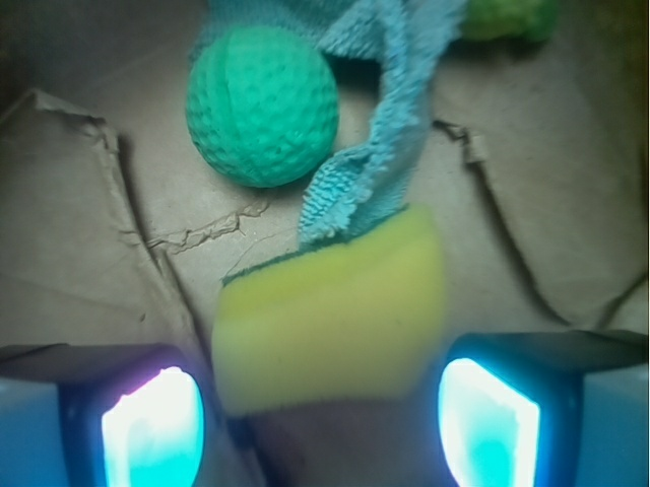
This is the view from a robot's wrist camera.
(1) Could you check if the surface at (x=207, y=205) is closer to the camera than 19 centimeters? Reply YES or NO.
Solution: YES.
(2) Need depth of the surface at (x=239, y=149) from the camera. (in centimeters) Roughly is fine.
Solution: 7 centimeters.
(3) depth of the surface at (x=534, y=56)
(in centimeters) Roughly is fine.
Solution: 11 centimeters.
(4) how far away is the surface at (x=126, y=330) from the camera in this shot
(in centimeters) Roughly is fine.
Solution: 10 centimeters.
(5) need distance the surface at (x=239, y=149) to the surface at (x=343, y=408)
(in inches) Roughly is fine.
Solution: 3 inches.
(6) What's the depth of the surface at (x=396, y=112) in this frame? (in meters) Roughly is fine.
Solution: 0.08 meters.
